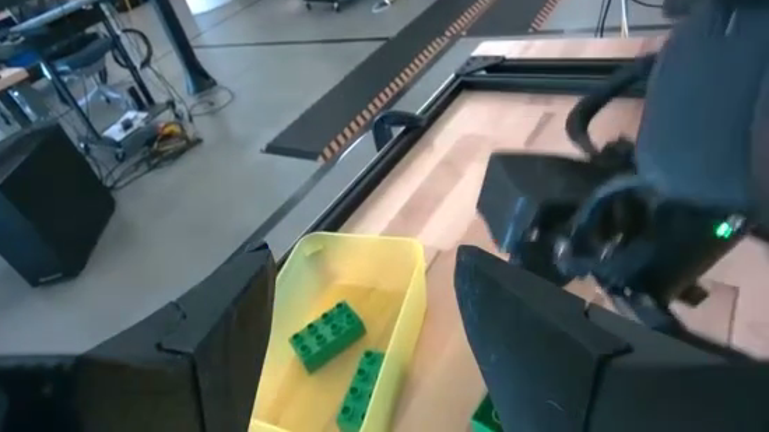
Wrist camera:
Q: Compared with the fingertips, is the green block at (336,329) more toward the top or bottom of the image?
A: bottom
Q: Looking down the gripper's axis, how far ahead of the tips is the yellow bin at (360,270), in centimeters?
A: 29.4 centimeters
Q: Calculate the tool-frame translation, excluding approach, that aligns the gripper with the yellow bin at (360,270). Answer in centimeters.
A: right 2.3 centimeters, then down 17.7 centimeters
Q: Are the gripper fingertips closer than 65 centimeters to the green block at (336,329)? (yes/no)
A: yes
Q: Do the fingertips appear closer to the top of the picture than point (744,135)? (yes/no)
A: no
